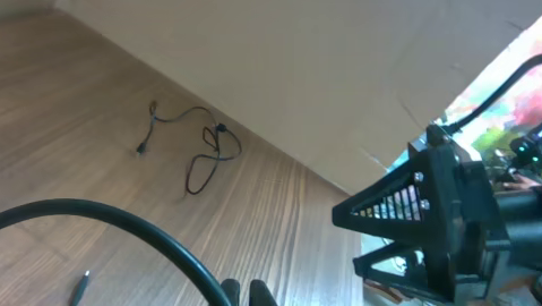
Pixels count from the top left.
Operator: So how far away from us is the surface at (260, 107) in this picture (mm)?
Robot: 792 millimeters
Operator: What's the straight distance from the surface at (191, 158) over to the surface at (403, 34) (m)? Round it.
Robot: 0.44 meters
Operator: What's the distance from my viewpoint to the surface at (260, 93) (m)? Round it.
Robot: 0.78 meters
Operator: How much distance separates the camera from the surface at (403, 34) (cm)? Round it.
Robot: 68 centimeters
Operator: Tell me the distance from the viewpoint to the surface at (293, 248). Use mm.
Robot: 615 millimeters
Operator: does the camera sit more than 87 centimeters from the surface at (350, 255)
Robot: nope
